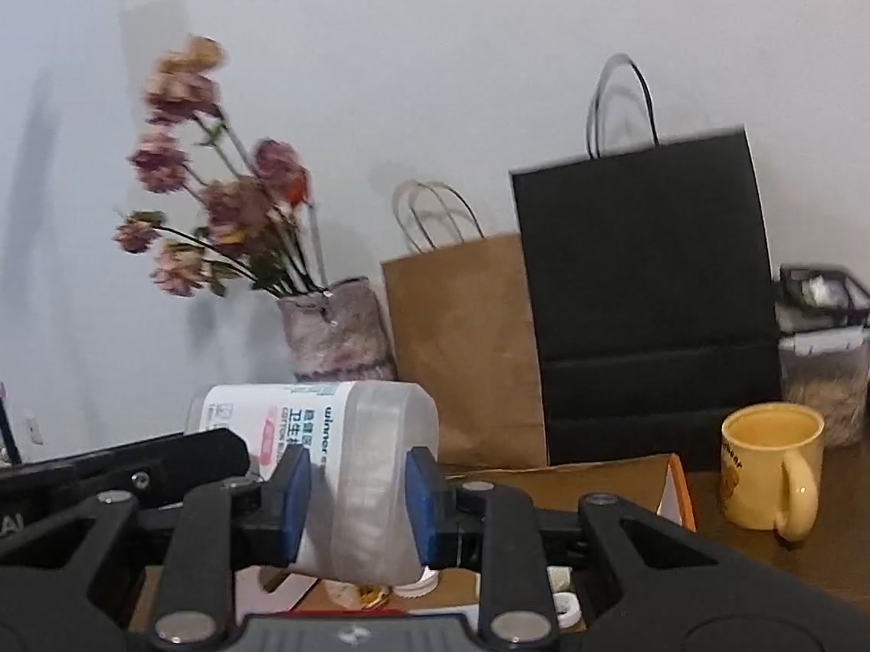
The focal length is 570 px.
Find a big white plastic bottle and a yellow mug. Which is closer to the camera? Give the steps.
Big white plastic bottle: pixel (356, 430), depth ~ 14.7 cm
Yellow mug: pixel (786, 459), depth ~ 32.6 cm
Depths: 14.7 < 32.6
Closer to the camera: big white plastic bottle
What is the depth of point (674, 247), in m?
0.47
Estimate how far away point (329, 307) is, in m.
0.69
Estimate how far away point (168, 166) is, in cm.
63.1
